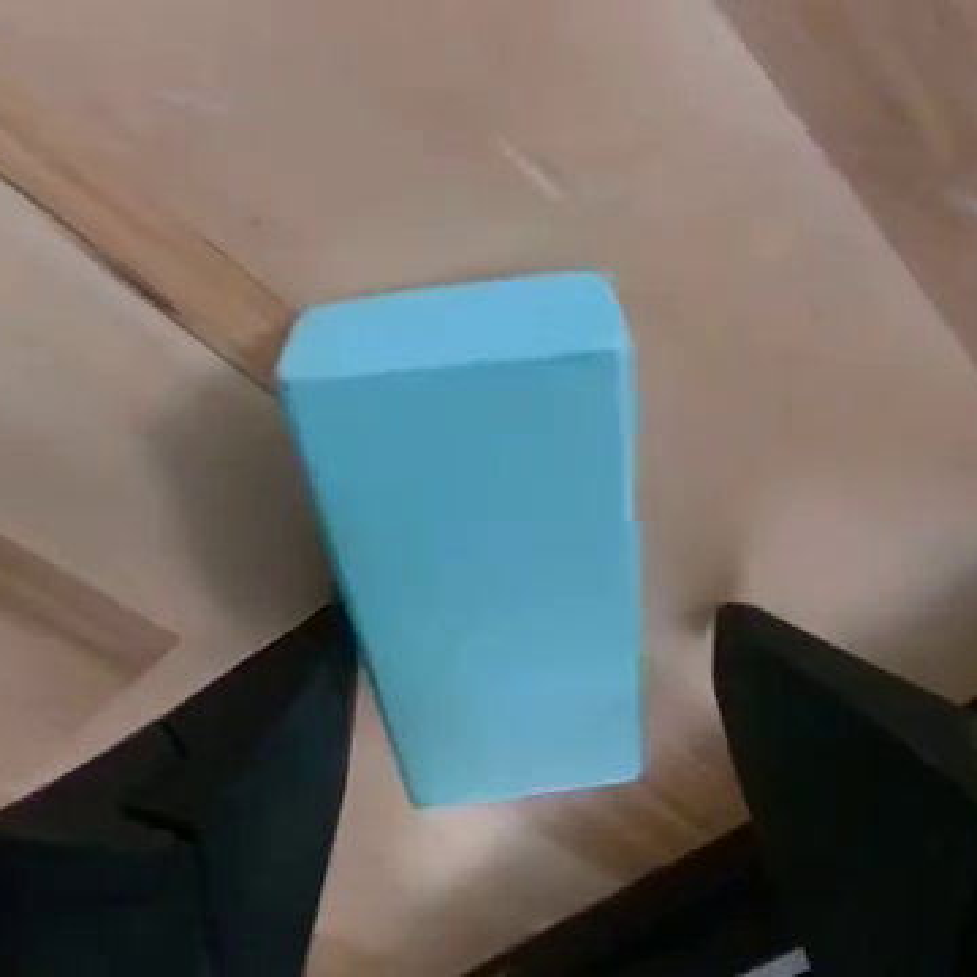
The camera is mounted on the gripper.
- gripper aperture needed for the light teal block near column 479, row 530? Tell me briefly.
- Around 3.1 centimetres, I'd say.
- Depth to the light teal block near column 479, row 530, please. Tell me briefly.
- Depth: 8.7 centimetres.
